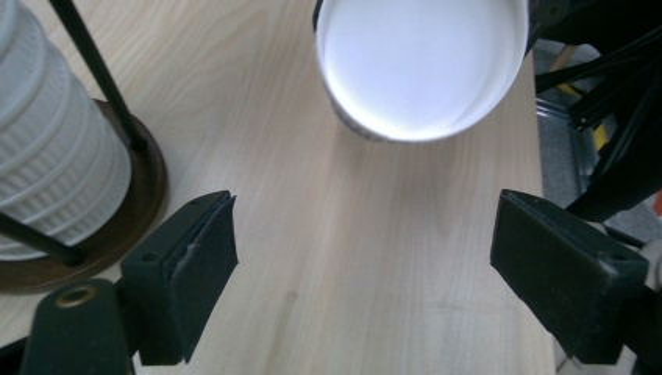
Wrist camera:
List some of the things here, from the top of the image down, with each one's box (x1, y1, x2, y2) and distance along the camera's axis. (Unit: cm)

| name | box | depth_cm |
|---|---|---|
| white cup | [315, 0, 529, 142] | 10.1 |
| white ribbed lantern | [0, 0, 131, 261] | 12.7 |

